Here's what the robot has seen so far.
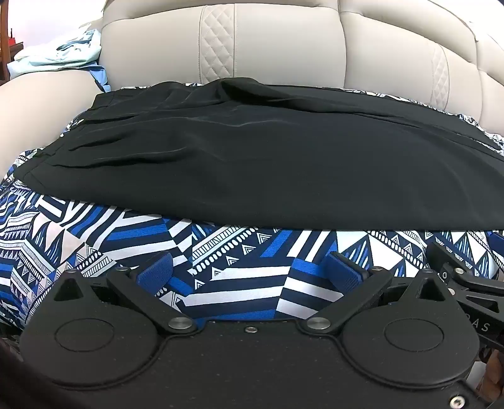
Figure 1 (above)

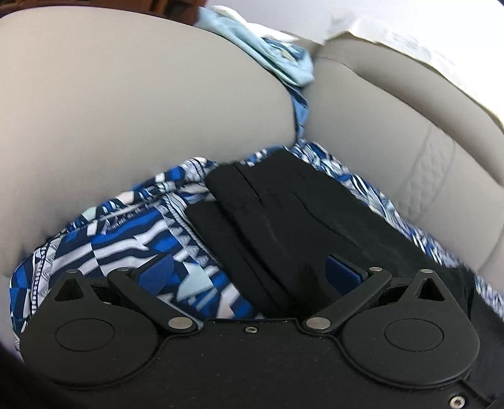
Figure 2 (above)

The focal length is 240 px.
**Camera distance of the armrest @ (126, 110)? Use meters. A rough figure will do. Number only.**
0.16

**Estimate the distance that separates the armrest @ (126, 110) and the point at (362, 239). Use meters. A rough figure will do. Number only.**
0.24

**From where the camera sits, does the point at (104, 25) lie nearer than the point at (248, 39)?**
yep

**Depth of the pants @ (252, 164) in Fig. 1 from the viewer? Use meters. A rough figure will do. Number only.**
0.20

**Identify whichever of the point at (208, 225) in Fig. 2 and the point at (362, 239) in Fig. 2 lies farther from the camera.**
point at (362, 239) in Fig. 2

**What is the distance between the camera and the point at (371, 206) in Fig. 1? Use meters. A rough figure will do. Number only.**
0.17

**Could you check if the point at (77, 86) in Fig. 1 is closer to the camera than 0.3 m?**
nope

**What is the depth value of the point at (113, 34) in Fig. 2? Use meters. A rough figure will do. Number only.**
0.16

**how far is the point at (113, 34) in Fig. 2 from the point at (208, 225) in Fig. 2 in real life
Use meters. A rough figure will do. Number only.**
0.22

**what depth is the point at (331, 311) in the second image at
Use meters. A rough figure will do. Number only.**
0.07

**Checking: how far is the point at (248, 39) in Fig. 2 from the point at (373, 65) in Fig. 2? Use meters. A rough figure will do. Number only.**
0.30

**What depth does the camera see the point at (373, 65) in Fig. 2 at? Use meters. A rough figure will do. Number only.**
0.45

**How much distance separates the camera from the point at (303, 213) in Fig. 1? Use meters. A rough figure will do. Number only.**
0.17

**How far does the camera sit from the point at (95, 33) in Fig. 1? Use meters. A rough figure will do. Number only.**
0.47

